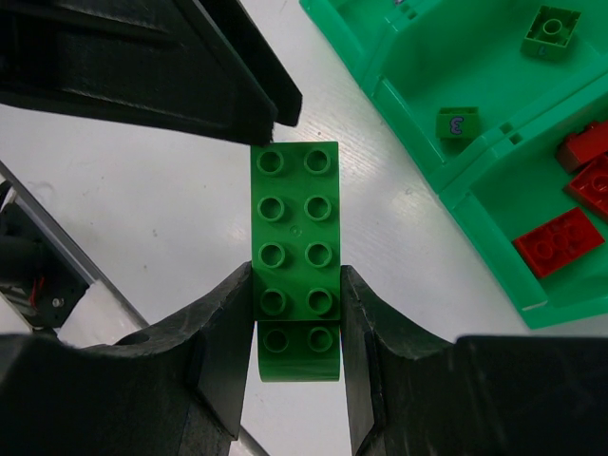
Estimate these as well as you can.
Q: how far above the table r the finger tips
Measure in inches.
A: The tips are 7.7 inches up.
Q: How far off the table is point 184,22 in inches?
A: It's 10.6 inches up.
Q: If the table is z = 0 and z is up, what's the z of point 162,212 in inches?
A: It's 0.0 inches up.
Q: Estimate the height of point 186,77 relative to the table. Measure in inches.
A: Its height is 10.4 inches.
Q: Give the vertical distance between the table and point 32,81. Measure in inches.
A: Its height is 10.8 inches.
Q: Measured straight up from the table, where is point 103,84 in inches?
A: It's 10.6 inches up.
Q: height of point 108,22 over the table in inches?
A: It's 10.8 inches up.
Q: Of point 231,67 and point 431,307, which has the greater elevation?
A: It's point 231,67.
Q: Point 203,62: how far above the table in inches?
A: It's 10.4 inches up.
